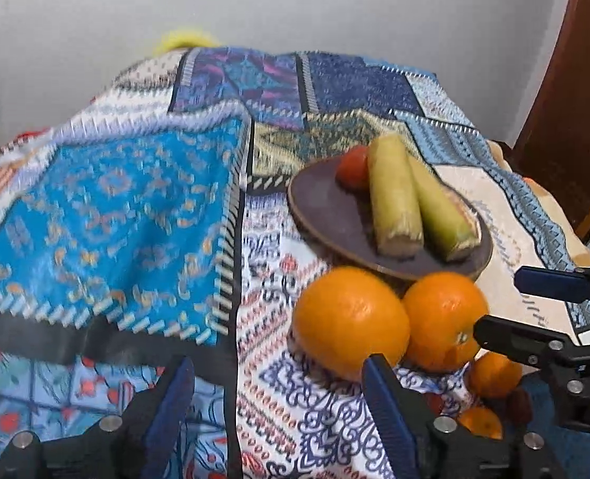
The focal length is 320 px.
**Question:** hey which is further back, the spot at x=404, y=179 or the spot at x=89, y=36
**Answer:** the spot at x=89, y=36

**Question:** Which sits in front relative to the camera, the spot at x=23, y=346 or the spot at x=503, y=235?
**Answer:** the spot at x=23, y=346

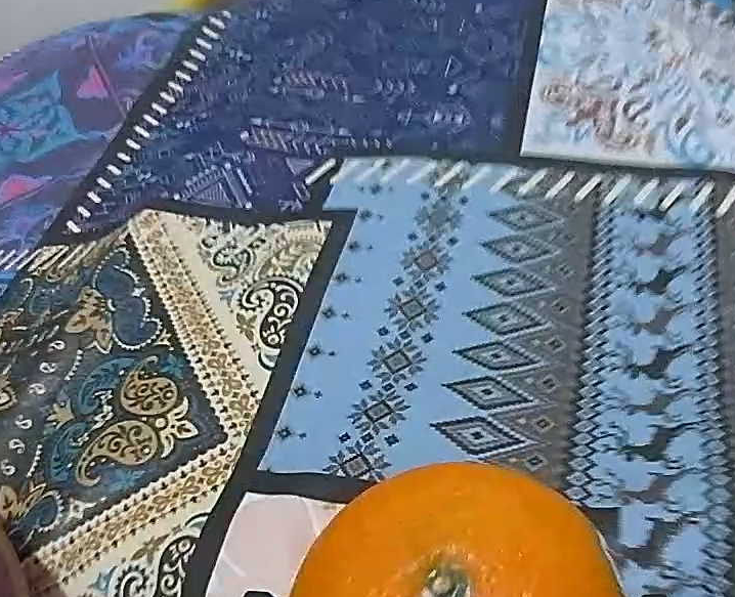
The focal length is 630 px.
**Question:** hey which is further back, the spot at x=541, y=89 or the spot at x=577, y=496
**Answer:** the spot at x=541, y=89

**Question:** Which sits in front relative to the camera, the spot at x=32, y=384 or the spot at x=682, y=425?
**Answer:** the spot at x=682, y=425

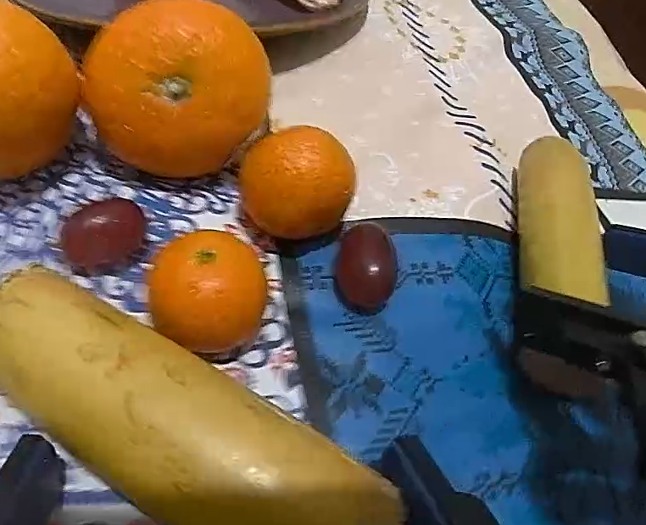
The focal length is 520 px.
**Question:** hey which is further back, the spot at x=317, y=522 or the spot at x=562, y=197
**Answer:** the spot at x=562, y=197

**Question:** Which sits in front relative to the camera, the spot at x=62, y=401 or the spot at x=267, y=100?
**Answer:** the spot at x=62, y=401

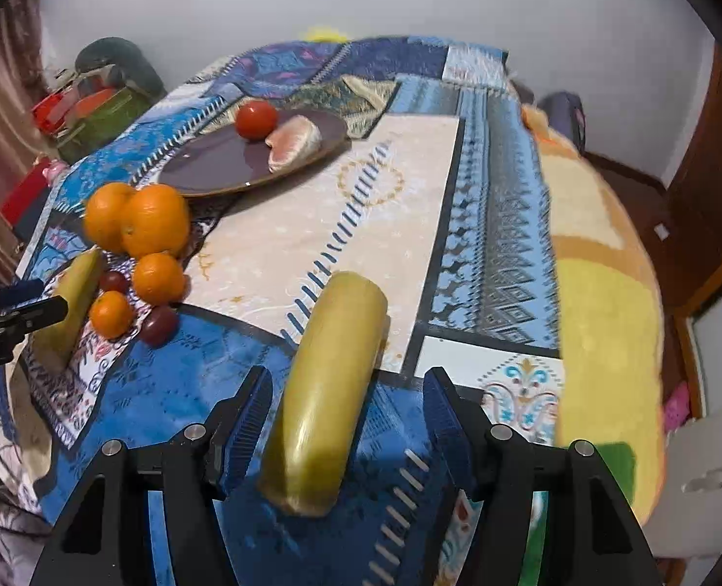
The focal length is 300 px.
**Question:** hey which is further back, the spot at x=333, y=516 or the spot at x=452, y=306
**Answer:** the spot at x=452, y=306

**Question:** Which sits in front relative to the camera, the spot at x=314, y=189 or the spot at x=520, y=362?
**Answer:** the spot at x=520, y=362

